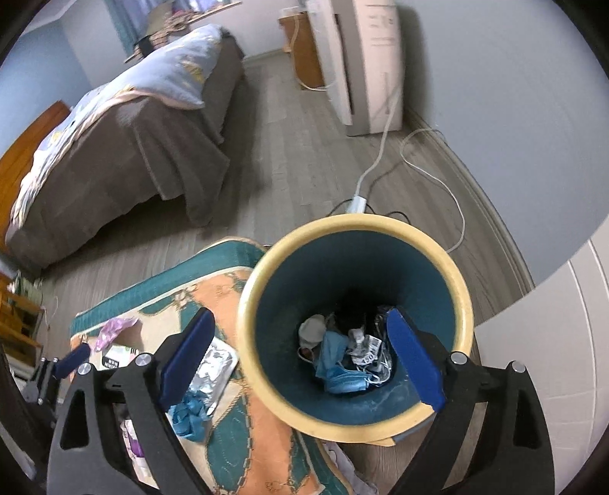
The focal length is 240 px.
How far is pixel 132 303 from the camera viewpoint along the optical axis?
0.32 meters

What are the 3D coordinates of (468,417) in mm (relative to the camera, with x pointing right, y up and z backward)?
(46, -47, -40)

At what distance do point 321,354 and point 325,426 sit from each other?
0.638ft

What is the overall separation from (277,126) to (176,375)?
42.64 inches

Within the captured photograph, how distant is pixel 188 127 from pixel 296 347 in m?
0.66

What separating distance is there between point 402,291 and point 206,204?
2.107 feet

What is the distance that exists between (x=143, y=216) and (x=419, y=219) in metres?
1.04

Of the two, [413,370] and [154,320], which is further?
[154,320]

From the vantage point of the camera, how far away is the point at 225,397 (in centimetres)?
22.4

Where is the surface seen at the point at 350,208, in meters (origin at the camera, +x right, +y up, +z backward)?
(0.111, 0.092, -0.551)

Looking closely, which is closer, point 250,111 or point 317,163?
point 317,163

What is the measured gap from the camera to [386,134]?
0.78 m

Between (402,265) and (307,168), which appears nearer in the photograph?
(402,265)

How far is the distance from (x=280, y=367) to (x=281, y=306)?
0.08 metres

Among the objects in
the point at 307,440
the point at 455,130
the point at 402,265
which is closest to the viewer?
the point at 307,440

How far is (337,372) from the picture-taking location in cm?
33.4

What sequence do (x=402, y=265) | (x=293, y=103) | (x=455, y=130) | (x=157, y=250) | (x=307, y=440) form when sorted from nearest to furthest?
(x=307, y=440), (x=402, y=265), (x=455, y=130), (x=157, y=250), (x=293, y=103)

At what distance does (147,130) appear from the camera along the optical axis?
46.0 cm

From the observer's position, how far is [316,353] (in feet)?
1.27

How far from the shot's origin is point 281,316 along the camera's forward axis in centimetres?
31.2

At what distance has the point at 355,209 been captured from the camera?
542mm

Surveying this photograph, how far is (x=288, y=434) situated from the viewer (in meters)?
0.20

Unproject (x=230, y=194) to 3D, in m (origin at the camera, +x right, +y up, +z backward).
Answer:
(-0.256, 0.185, -0.776)
